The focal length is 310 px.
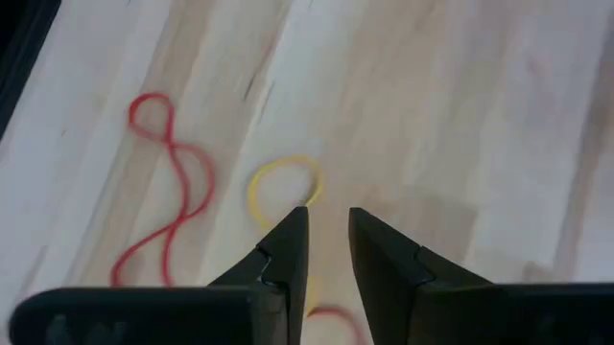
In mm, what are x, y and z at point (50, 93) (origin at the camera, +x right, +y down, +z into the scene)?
(-155, -47, 188)

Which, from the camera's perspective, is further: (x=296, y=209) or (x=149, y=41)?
(x=149, y=41)

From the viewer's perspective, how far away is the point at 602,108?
17.0cm

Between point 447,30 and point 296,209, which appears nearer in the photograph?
point 296,209

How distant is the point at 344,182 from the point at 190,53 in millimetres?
120

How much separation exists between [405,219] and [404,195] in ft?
0.042

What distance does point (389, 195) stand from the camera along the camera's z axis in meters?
0.170

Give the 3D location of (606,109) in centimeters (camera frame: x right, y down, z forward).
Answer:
(16.6, -3.4, 17.0)

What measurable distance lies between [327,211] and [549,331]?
135mm

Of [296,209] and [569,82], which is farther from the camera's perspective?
[569,82]

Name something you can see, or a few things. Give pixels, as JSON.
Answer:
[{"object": "yellow band", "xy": [285, 187]}]

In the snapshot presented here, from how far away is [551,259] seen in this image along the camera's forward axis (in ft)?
0.529

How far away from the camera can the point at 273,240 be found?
77mm

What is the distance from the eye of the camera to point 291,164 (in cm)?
17.5

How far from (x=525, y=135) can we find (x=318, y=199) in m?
0.119

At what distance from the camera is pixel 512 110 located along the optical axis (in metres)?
0.173

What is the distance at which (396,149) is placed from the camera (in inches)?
6.81

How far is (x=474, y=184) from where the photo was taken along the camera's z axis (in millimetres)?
168
